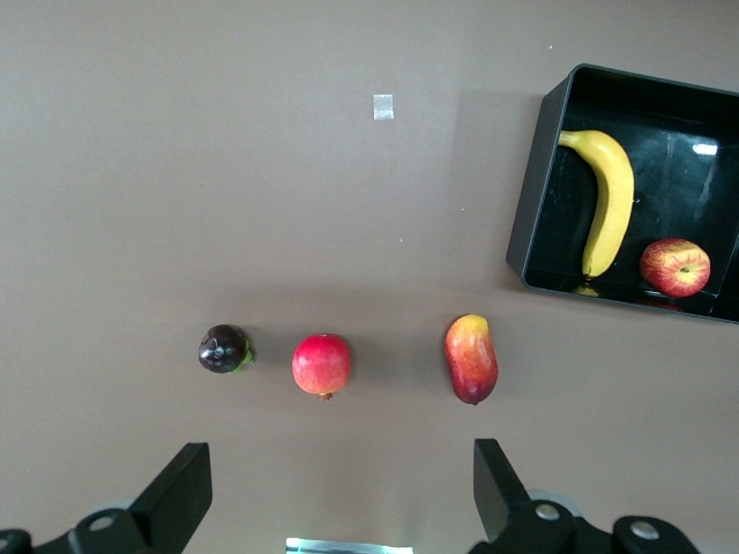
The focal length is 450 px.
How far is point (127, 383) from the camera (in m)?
0.63
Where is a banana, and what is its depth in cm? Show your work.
Pixel: (596, 147)
Opposite edges: (591, 131), (614, 257)
Span in the image = sqrt((614 - 591)^2 + (257 - 131)^2) = 128 px
True span ≈ 15.8 cm
Distance = focal length * true span / span in the image = 450 * 15.8 / 128 = 55.5 cm
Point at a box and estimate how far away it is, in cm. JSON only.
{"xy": [676, 129], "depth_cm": 56.4}
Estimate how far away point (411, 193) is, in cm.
57.6
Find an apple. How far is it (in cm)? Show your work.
Pixel: (673, 264)
Opposite edges: (662, 292), (688, 241)
Span in the image = sqrt((688 - 662)^2 + (292 - 241)^2) = 57 px
True span ≈ 6.9 cm
Distance = focal length * true span / span in the image = 450 * 6.9 / 57 = 54.5 cm
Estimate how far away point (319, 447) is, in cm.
65.2
